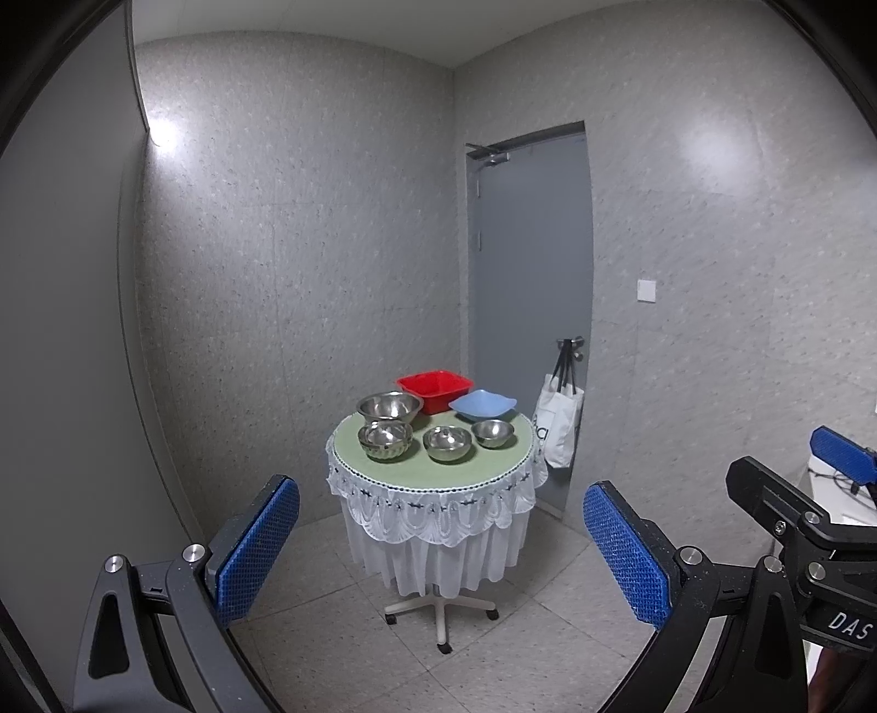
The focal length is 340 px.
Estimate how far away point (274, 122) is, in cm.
126.5
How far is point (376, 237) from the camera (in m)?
1.821
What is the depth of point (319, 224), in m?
1.606
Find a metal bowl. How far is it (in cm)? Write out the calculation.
Pixel: (382, 439)
Edge pixels: (358, 440), (413, 440)
Apparent size = 413 - 358 = 55 px
Real size ~ 17.7 cm
Depth = focal length * real size / apparent size = 340 * 17.7 / 55 = 109.4 cm
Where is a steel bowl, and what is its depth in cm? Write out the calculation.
Pixel: (491, 434)
Edge pixels: (474, 436), (513, 430)
Apparent size = sqrt((513 - 474)**2 + (436 - 430)**2) = 39 px
Real size ~ 13.8 cm
Depth = focal length * real size / apparent size = 340 * 13.8 / 39 = 120.3 cm
